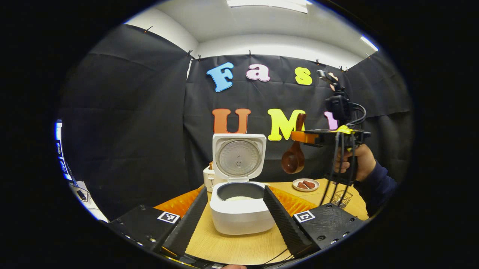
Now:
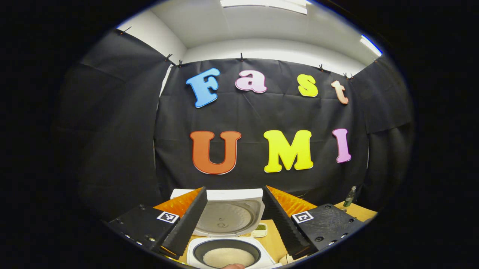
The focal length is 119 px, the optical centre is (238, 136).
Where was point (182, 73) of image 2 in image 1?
[201, 65]
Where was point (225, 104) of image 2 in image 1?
[238, 89]
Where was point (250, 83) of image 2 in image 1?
[257, 74]
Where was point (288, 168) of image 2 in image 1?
[286, 138]
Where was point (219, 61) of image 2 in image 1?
[232, 56]
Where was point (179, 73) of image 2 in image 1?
[199, 65]
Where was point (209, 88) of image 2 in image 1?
[225, 77]
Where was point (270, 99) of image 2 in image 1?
[273, 86]
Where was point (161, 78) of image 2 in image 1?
[185, 69]
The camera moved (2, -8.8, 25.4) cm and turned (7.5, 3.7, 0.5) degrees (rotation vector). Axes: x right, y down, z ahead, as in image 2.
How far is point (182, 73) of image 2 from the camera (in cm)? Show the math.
Same point in image 1: (201, 65)
Lens distortion: too large to triangulate
Estimated depth ≈ 77.3 cm
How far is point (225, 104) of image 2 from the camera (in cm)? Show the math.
Same point in image 1: (238, 89)
Lens distortion: too large to triangulate
Estimated depth ≈ 73.6 cm
